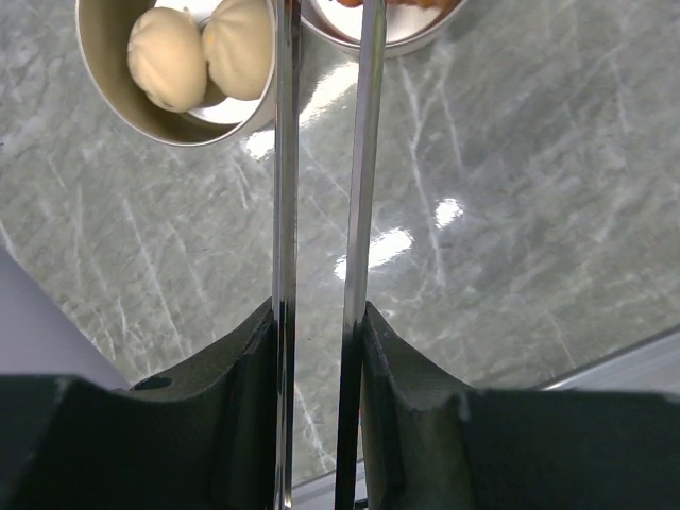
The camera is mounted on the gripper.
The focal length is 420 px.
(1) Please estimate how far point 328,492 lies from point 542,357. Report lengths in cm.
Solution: 24.5 cm
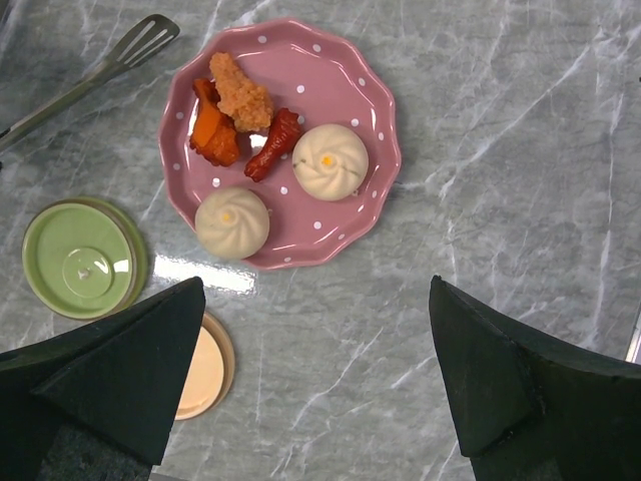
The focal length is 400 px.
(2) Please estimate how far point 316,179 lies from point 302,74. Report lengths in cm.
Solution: 9.1 cm
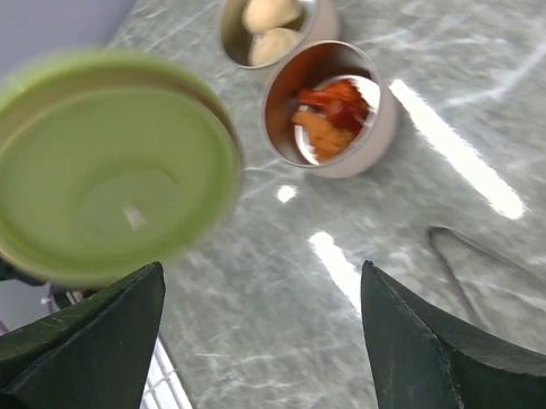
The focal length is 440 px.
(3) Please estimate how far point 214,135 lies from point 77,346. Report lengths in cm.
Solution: 12.0 cm
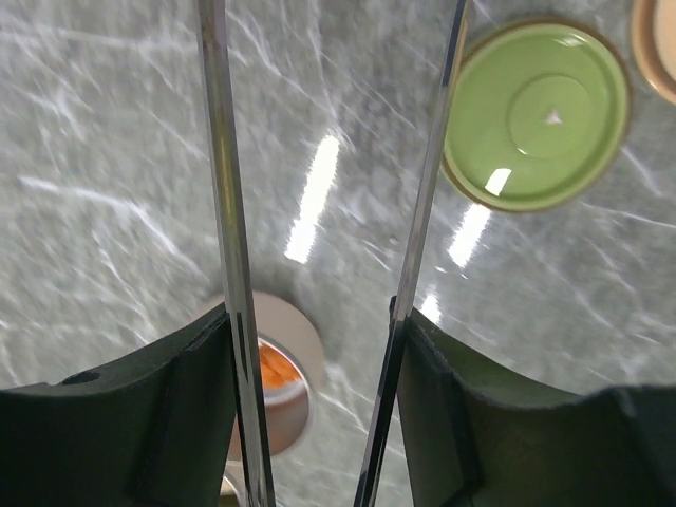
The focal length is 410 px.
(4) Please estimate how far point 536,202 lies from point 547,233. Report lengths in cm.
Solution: 3.3 cm
